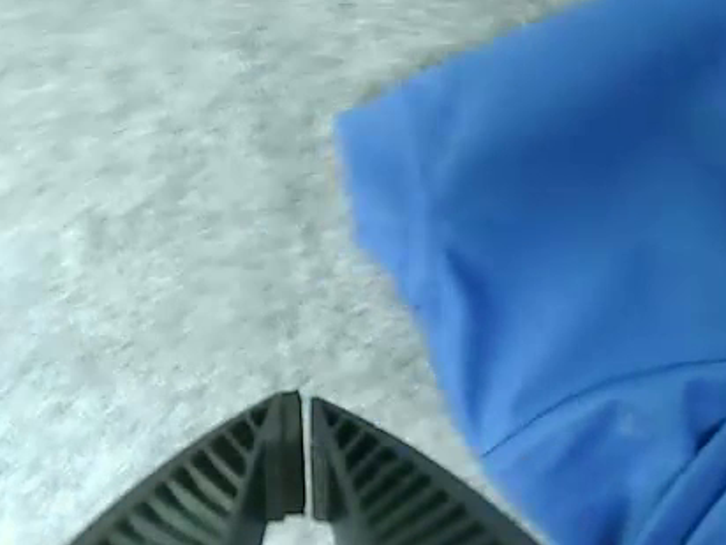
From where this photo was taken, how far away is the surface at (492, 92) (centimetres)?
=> It's roughly 22 cm from the lens.
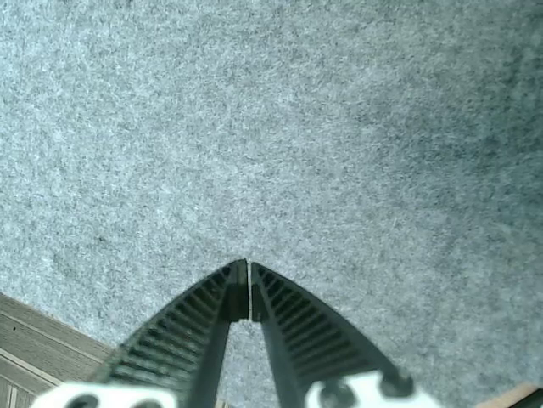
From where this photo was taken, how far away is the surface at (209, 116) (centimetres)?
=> It's roughly 24 cm from the lens.
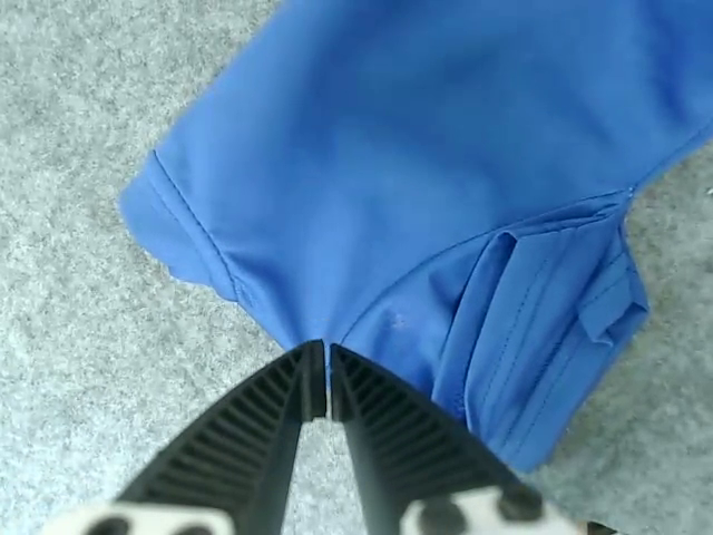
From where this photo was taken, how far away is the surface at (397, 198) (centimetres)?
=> It's roughly 20 cm from the lens.
